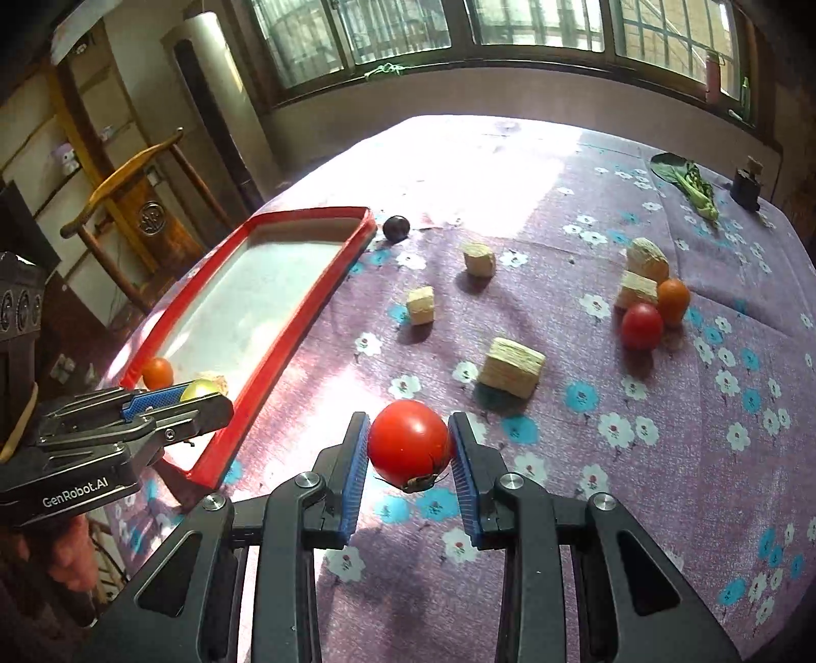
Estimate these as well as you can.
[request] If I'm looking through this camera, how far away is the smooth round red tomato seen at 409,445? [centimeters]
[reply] Its depth is about 10.0 cm.
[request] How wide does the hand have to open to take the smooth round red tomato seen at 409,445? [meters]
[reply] About 0.029 m, judging by the image.
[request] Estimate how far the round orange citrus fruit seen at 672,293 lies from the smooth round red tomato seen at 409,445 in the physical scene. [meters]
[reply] 0.211 m
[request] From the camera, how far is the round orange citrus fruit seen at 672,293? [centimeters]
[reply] It's 16.1 cm away.
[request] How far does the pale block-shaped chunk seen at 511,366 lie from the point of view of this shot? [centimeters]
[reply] 17.0 cm.
